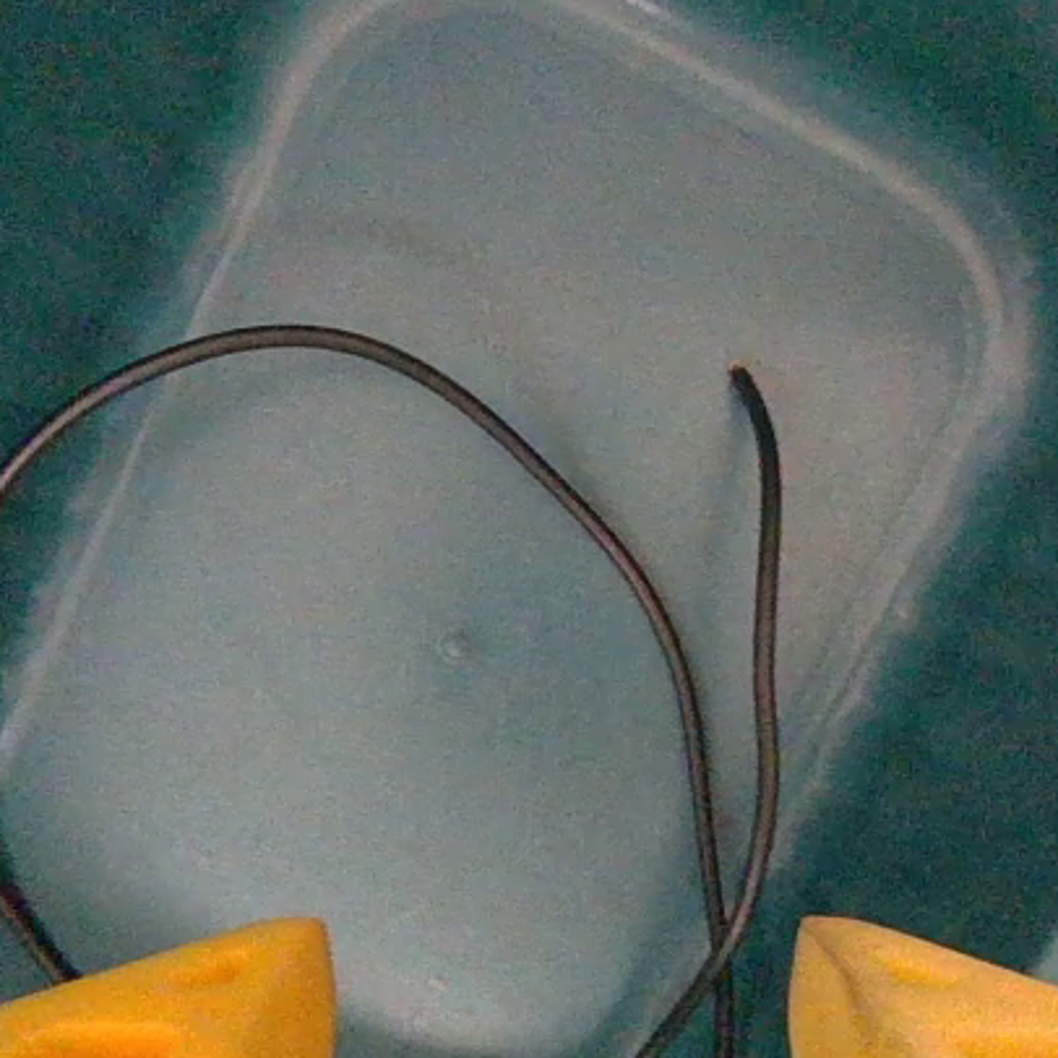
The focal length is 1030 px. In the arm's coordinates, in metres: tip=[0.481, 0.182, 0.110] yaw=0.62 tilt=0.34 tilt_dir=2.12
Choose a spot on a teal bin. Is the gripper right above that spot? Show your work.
Teal bin: pixel (1033, 246)
Going straight down, the gripper lands at: (550, 736)
Gap right in the picture ≈ 0.075 m
Gap up in the picture ≈ 0.081 m
Picture right, in the arm's axes = (cos(yaw), sin(yaw)) = (cos(0.62), sin(0.62)) = (0.814, 0.581)
Picture up, in the arm's axes = (-sin(yaw), cos(yaw)) = (-0.581, 0.814)
Move = gap right × picture right + gap up × picture up = 0.075 × (0.814, 0.581) + 0.081 × (-0.581, 0.814) = (0.014, 0.110) m
New position = tip + move = (0.481, 0.182) + (0.014, 0.110) = (0.495, 0.292) m
Distance to move = √(0.014² + 0.110²) = 0.111 m
Lined up (within 0.02 m)? 0.111 ≥ 0.02, so no
